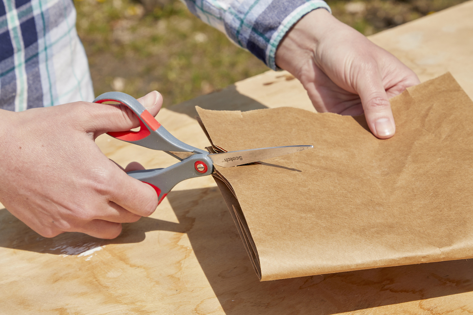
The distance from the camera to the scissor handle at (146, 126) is 44 cm.
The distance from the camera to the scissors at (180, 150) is 45 cm.
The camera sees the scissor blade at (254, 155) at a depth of 44 cm.
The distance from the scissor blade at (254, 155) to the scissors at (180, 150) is 7 cm.
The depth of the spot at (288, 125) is 48 cm.
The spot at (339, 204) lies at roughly 42 cm from the camera.
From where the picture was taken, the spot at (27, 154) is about 42 cm away.
